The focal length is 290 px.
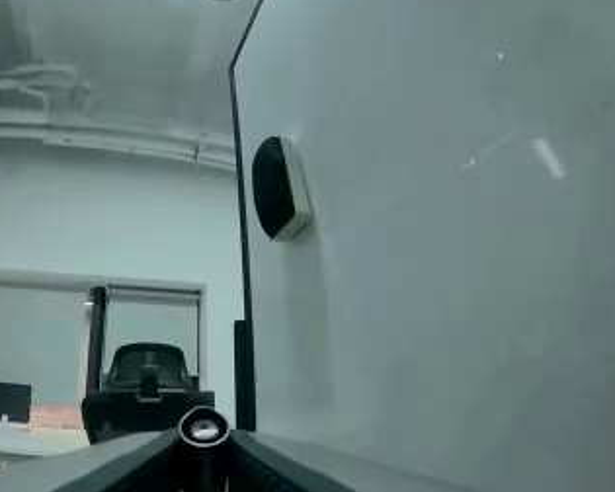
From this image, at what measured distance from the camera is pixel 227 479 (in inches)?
3.28

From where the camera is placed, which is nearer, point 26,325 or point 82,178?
point 26,325

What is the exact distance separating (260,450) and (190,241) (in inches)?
88.63

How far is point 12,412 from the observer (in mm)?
920

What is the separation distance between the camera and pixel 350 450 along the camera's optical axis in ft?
0.660

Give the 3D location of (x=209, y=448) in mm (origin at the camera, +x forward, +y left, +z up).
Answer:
(79, 28, -66)

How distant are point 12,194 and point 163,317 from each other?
155.1cm

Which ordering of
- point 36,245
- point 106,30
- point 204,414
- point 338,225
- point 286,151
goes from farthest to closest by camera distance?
point 106,30, point 36,245, point 286,151, point 338,225, point 204,414

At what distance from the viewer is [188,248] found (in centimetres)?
211.7

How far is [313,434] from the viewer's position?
0.239 metres

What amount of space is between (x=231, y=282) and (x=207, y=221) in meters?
0.543

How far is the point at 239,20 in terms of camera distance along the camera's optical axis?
6.580 feet

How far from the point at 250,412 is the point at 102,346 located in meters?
1.882

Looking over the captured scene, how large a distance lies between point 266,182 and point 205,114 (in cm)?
265.1

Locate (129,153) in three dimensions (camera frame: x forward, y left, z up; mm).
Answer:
(2164, 1438, 846)

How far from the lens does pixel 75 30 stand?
1547 millimetres

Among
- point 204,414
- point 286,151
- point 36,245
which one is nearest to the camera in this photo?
point 204,414

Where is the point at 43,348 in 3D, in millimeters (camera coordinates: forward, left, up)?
(1340, 1702, -657)

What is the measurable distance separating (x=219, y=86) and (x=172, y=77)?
1.360 ft

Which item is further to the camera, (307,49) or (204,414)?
(307,49)

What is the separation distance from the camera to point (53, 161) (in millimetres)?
1768

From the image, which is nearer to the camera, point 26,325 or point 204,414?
point 204,414

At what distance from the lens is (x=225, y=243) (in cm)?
231.5
